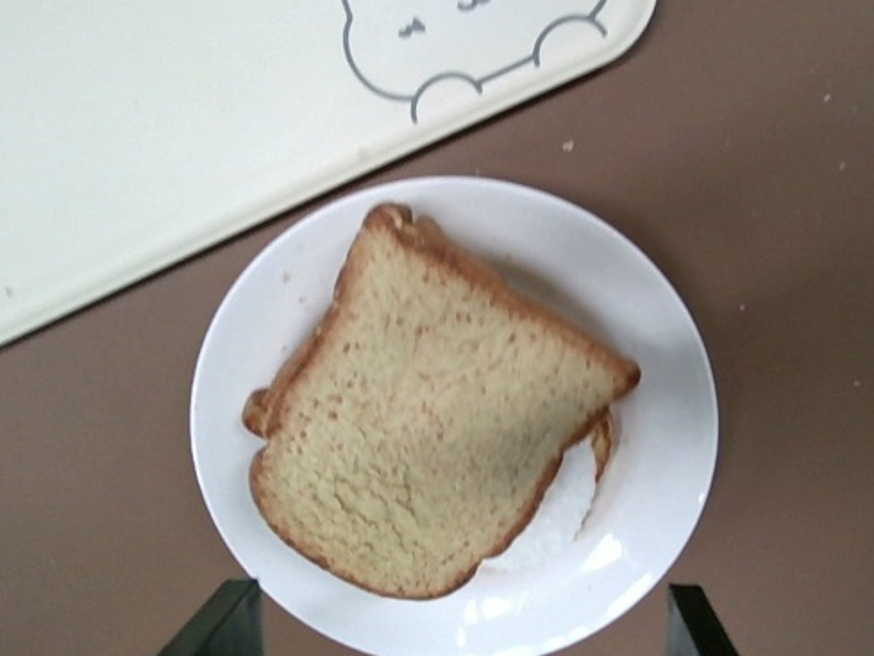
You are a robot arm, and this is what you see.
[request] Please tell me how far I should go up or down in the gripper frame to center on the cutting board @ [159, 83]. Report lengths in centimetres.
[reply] Move 15.5 cm up.
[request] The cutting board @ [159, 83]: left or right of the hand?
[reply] Pretty sure it's left.
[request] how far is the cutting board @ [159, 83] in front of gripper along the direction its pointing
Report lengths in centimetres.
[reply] The cutting board @ [159, 83]: 14.0 cm.
